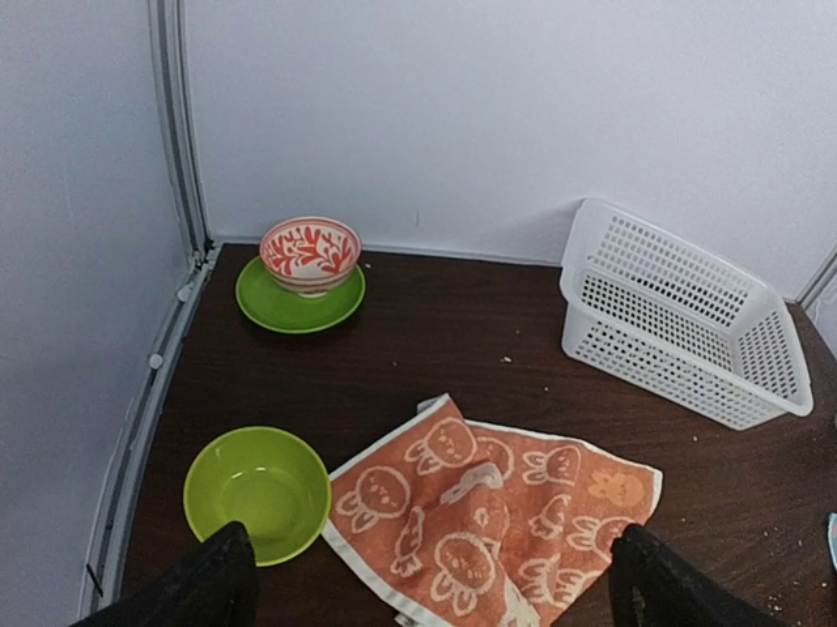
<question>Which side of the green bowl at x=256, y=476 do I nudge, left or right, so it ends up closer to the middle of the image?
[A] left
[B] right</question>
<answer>[A]</answer>
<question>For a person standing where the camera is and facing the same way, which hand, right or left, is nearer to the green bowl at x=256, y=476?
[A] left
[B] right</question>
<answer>[A]</answer>
